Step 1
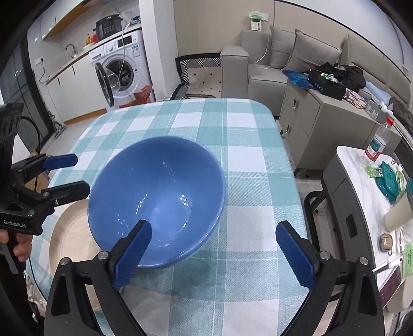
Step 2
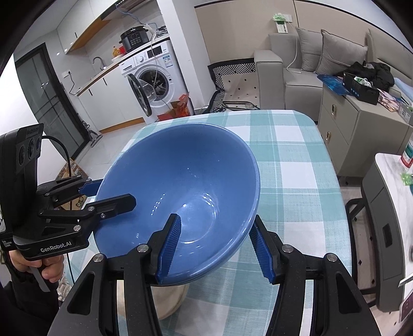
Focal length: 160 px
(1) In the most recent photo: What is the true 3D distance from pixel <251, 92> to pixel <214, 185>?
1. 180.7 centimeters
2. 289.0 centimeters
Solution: 1. 180.7 centimeters
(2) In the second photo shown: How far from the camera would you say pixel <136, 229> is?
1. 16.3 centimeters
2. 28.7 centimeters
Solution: 1. 16.3 centimeters
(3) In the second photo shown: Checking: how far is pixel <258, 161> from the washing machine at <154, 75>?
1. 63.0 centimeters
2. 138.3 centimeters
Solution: 2. 138.3 centimeters
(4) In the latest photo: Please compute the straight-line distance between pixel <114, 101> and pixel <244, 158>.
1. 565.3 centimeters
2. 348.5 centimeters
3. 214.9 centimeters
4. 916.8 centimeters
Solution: 3. 214.9 centimeters
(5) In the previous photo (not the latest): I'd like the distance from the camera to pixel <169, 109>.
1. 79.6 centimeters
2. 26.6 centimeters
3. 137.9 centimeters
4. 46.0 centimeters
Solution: 4. 46.0 centimeters
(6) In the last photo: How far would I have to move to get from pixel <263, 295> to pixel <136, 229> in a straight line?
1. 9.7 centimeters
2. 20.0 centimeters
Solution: 2. 20.0 centimeters
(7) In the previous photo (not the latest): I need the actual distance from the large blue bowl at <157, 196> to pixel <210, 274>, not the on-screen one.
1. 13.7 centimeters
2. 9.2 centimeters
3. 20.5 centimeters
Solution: 1. 13.7 centimeters
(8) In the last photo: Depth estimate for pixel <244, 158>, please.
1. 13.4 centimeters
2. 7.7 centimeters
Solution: 1. 13.4 centimeters
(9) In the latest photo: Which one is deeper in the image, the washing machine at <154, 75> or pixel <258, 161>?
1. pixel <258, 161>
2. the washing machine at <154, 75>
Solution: 2. the washing machine at <154, 75>
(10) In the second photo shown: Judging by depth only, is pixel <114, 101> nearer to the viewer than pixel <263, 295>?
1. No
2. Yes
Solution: 1. No
